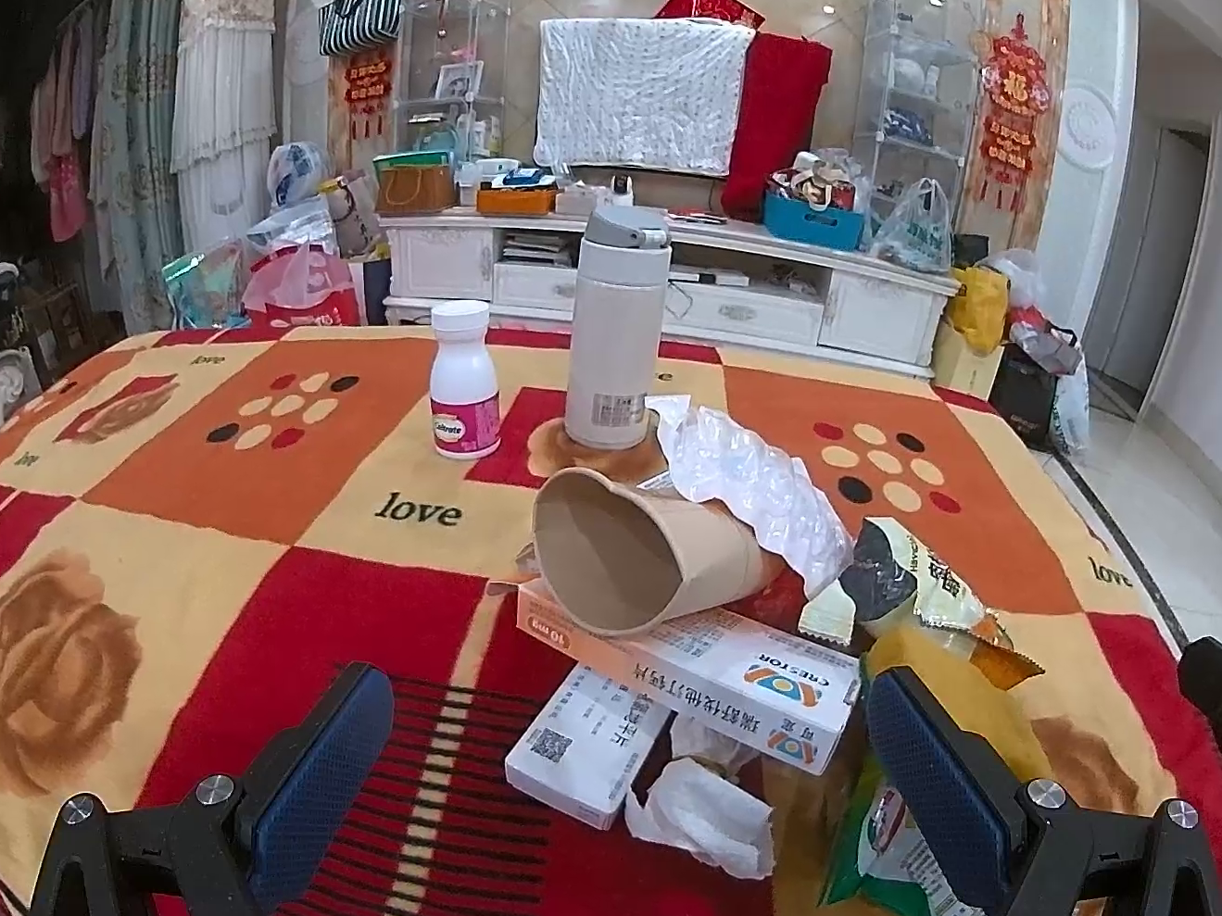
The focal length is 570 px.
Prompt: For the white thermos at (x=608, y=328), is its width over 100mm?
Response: No

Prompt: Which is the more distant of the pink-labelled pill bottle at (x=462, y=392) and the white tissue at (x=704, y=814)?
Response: The pink-labelled pill bottle

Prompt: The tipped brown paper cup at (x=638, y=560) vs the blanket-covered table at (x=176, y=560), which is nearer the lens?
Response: The tipped brown paper cup

